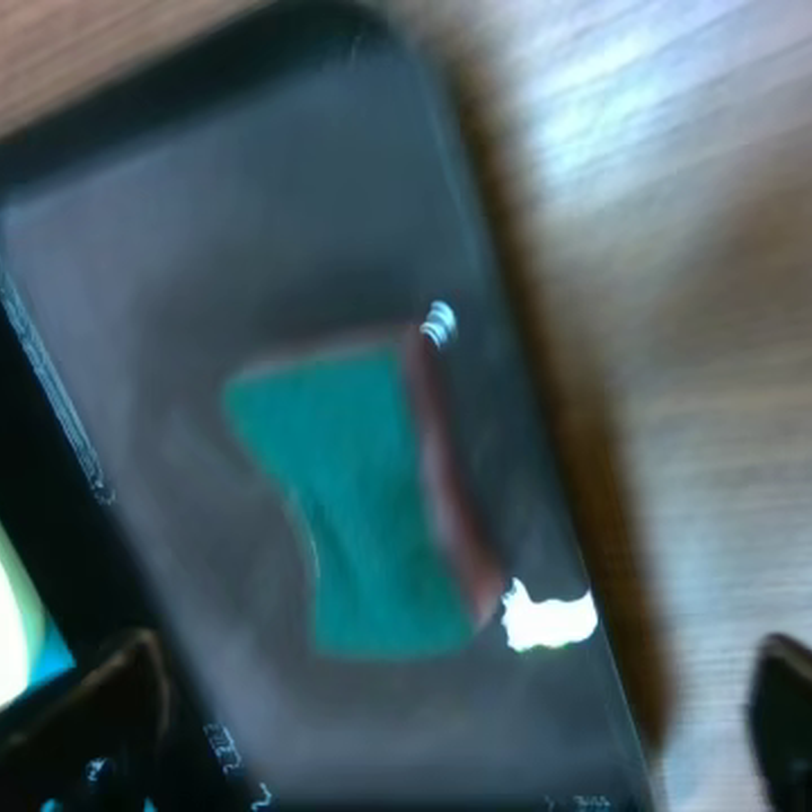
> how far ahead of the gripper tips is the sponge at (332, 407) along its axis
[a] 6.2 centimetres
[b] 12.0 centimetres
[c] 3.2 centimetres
b
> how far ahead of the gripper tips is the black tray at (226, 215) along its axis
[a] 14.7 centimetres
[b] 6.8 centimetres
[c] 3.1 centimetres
a
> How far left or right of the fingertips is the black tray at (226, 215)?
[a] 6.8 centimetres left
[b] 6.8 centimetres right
a
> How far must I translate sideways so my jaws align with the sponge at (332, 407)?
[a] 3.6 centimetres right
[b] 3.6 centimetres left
b
